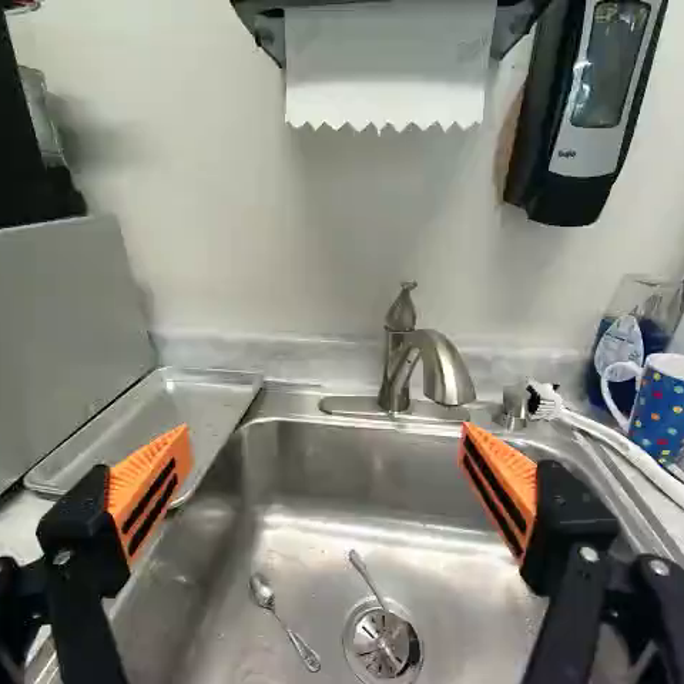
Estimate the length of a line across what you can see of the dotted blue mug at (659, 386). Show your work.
Actual span ≈ 13.0 cm
Opposite edges: (628, 435), (681, 355)
Span in the image = √((681 - 628)² + (435 - 355)²) = 96 px
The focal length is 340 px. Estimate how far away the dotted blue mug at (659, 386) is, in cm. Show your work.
Depth = focal length · actual span / span in the image = 340 · 13.0 / 96 = 46.0 cm
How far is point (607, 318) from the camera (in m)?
0.538
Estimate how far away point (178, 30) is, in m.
0.489
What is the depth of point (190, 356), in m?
0.710
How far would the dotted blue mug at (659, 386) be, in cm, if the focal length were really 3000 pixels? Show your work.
Depth = focal length · actual span / span in the image = 3000 · 13.0 / 96 = 406.2 cm
